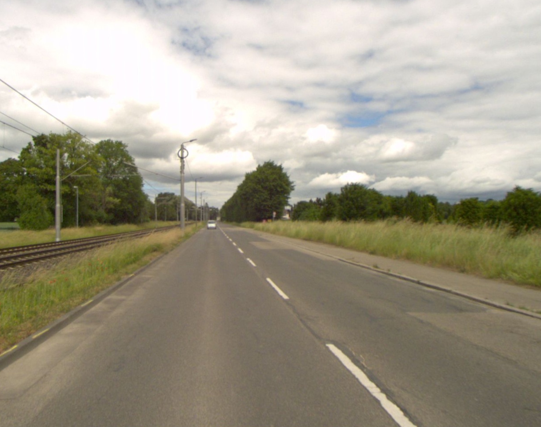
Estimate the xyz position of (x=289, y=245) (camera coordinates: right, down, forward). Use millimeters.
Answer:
(1032, 2088, 26214)

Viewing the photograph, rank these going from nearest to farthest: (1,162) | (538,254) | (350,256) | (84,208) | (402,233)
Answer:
(538,254) → (350,256) → (402,233) → (1,162) → (84,208)

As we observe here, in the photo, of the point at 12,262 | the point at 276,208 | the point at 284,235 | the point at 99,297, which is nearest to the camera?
the point at 99,297

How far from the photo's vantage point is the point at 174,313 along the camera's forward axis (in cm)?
739

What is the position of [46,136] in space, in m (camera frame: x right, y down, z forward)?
(-34.74, -11.96, 58.48)

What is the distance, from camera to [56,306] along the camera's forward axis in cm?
717

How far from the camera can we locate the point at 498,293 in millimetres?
9759

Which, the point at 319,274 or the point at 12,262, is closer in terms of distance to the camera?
the point at 319,274

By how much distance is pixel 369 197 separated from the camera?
38.8m

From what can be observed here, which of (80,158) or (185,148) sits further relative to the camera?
(80,158)

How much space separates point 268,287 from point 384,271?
203 inches

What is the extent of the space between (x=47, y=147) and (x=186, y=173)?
35905mm

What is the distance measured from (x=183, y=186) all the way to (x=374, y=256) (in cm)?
2250

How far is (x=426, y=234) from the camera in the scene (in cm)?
1960

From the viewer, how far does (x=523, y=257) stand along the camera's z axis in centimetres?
1291

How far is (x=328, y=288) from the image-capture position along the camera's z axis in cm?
1032

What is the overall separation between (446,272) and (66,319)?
35.2 feet

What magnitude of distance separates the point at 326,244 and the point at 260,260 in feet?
32.6

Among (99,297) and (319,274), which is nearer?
(99,297)

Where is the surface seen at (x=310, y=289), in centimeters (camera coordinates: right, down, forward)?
(90, 188, 1023)

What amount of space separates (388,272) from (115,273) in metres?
8.63

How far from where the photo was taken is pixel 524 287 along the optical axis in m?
9.95

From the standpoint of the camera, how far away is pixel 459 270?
12.6 m
